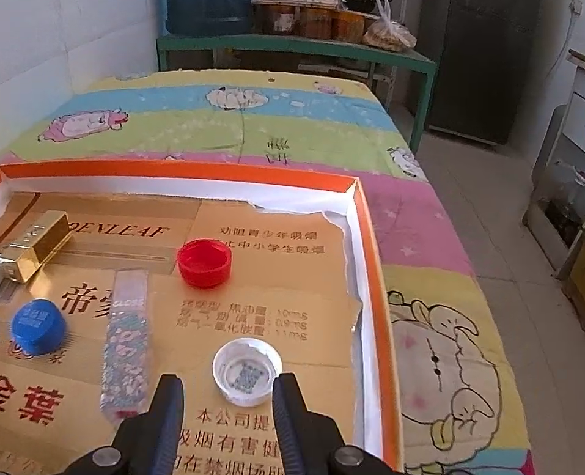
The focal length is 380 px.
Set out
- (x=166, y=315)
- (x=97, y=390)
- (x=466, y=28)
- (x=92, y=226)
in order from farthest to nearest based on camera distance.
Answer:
(x=466, y=28)
(x=92, y=226)
(x=166, y=315)
(x=97, y=390)

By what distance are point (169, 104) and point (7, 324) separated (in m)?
0.372

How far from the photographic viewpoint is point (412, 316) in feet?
0.692

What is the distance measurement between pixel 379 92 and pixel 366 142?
1910 millimetres

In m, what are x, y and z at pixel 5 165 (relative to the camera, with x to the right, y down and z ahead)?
(-0.240, -0.072, 0.249)

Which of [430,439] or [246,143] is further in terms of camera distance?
[246,143]

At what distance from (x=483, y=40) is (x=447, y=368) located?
2130 mm

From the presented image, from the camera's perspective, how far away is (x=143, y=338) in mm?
150

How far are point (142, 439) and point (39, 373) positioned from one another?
4.49 inches

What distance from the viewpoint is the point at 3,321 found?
16.4cm

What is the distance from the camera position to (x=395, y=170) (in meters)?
0.362

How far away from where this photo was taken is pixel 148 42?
86.8cm

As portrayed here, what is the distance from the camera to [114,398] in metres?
0.126

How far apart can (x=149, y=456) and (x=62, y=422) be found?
0.319 feet

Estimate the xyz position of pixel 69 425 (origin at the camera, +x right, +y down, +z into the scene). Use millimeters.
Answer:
(-97, 82, 129)

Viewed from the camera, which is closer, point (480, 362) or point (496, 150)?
point (480, 362)

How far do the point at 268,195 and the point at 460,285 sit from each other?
14.9cm

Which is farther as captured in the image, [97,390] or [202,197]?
[202,197]

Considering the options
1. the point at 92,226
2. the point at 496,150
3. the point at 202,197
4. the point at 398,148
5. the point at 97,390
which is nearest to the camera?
the point at 97,390

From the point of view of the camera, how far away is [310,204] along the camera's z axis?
270mm

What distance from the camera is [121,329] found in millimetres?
152

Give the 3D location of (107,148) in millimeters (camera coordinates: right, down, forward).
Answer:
(-185, -98, 347)

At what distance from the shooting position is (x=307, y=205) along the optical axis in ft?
0.887
